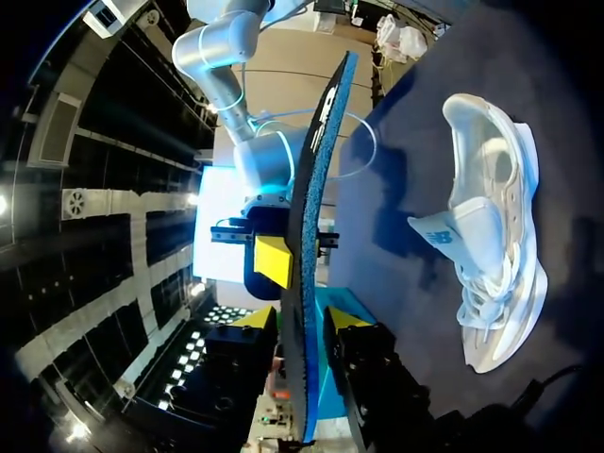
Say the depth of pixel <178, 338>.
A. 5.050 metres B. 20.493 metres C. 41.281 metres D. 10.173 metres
A. 5.050 metres
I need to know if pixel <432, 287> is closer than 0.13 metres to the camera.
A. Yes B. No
B. No
